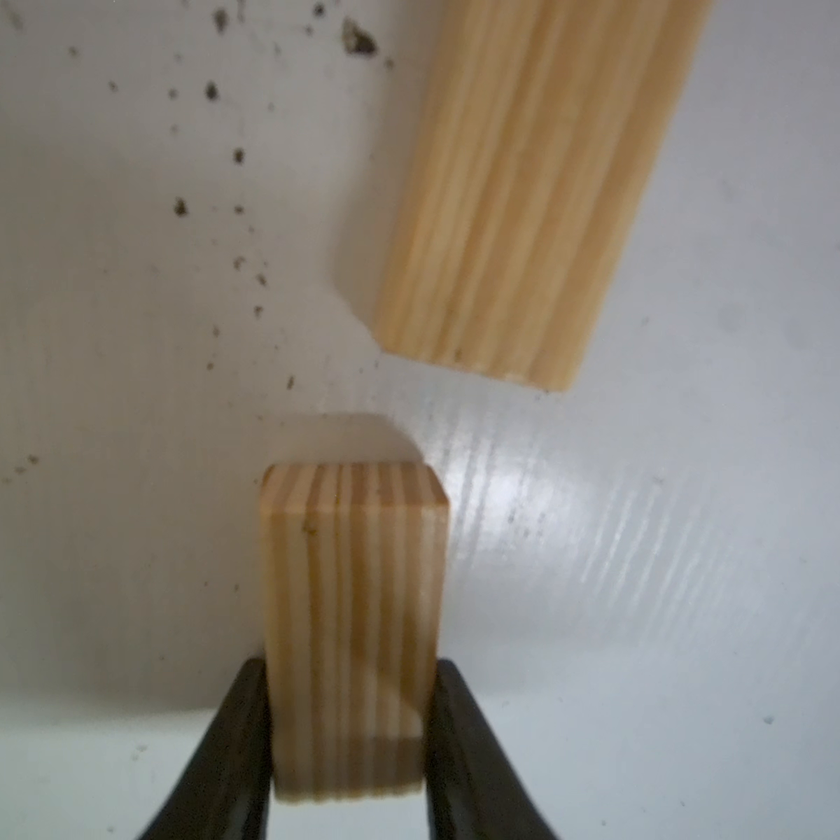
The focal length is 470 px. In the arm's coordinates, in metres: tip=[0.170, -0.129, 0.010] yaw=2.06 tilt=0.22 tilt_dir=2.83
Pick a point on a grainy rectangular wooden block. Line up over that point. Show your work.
Grainy rectangular wooden block: at (354, 568)
Going straight down, the gripper lands at: (351, 682)
Gap right in the image ≈ -0.001 m
Gap up in the image ≈ 0.034 m
Image right, in the arm's axes = (cos(yaw), sin(yaw)) = (cos(2.06), sin(2.06)) = (-0.470, 0.883)
Image up, in the arm's axes = (-sin(yaw), cos(yaw)) = (-0.883, -0.470)
Move = gap right × image right + gap up × image up = -0.001 × (-0.470, 0.883) + 0.034 × (-0.883, -0.470) = (-0.030, -0.017) m
Goal = tip + move = (0.170, -0.129) + (-0.030, -0.017) = (0.140, -0.146) m
Length of the move = √((-0.030)² + (-0.017)²) = 0.034 m
Lined up before moving (within 0.02 m)? 0.034 ≥ 0.02, so no
